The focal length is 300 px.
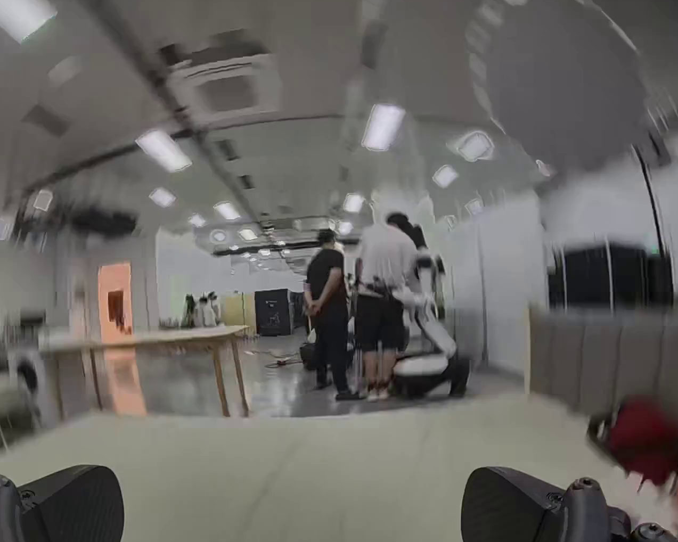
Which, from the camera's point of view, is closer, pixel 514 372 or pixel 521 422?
pixel 521 422

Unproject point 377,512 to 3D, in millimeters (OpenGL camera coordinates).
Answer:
(90, -444, -442)

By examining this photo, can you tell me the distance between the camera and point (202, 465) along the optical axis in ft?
2.21

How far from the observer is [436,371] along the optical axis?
2326 mm

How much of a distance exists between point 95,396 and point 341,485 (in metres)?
2.94

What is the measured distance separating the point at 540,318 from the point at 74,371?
335.7 cm

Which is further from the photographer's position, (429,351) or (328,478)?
(429,351)

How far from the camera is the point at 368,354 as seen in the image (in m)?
2.53

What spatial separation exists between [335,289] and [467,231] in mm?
1883

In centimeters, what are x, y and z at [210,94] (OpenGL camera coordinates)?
(-130.0, 200.3, -279.8)

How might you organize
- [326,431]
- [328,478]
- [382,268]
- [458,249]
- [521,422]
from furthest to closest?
[458,249]
[382,268]
[326,431]
[521,422]
[328,478]

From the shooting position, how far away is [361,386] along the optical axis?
8.697 feet

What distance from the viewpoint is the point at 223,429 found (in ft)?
3.16

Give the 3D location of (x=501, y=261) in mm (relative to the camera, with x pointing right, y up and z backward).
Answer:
(1706, 160, -2924)

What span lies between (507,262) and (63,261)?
26.299ft

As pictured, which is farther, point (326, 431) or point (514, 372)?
point (514, 372)

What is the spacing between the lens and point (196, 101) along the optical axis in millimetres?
2846

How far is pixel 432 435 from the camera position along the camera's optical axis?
2.411 ft

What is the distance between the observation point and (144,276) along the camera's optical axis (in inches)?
209.15

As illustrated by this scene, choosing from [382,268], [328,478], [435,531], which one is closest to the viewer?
[435,531]

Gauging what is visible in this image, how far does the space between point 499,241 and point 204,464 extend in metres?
3.18

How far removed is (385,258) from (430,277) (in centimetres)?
40.0

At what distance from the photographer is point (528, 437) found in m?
0.60
